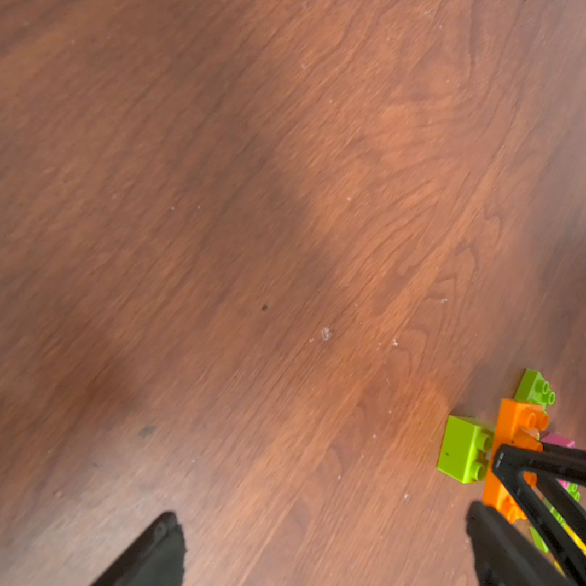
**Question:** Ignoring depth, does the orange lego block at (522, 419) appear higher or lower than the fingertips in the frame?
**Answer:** higher

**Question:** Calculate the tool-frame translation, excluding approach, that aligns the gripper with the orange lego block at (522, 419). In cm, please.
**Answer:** 11.4 right and 6.3 down

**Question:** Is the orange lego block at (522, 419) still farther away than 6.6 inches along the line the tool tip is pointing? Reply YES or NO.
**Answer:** NO

